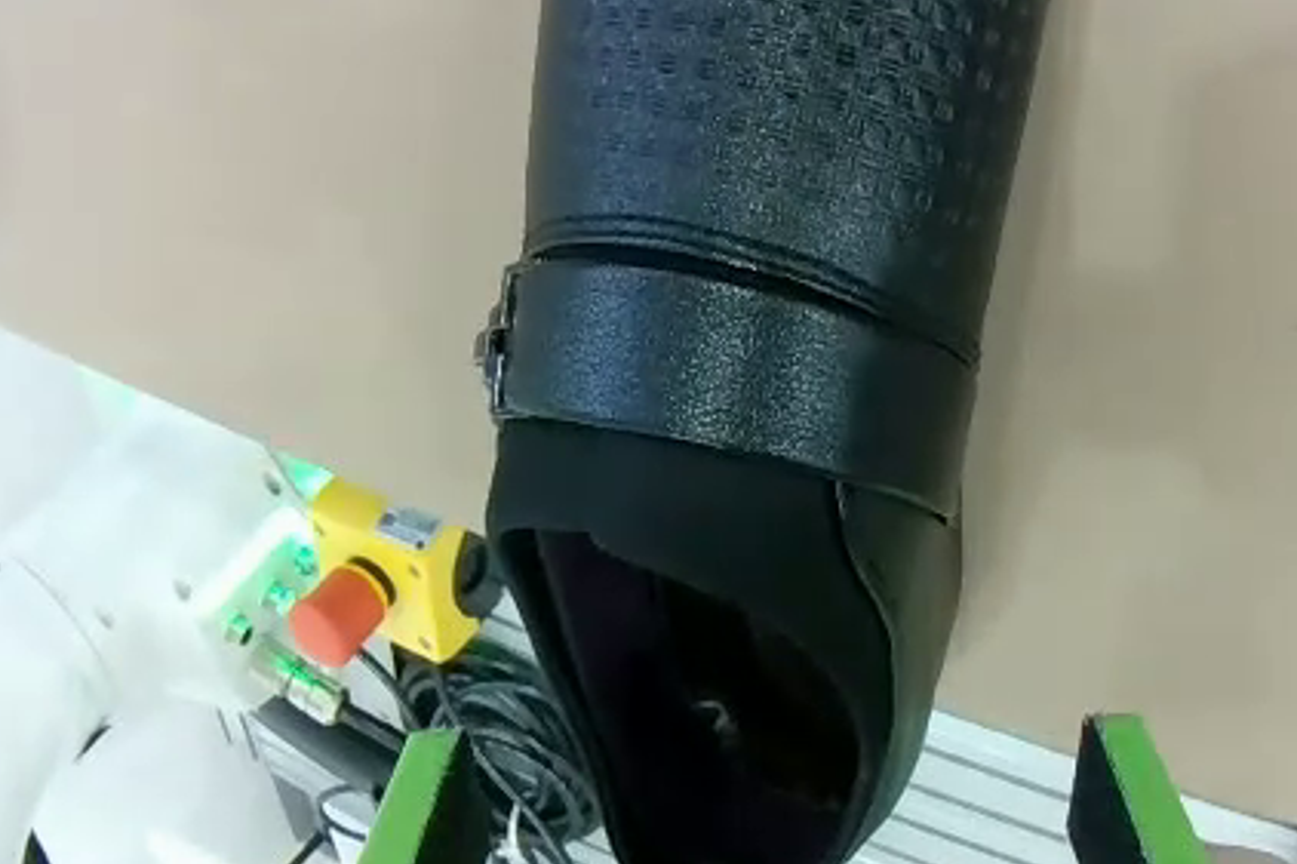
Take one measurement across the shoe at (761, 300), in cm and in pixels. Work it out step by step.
Real size ≈ 7.0 cm
Endpoints: (508, 267), (980, 330)
Size in the image = √((980 - 508)² + (330 - 267)²) = 476 px
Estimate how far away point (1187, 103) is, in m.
0.178
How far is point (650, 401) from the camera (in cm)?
14.3
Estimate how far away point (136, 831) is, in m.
0.799
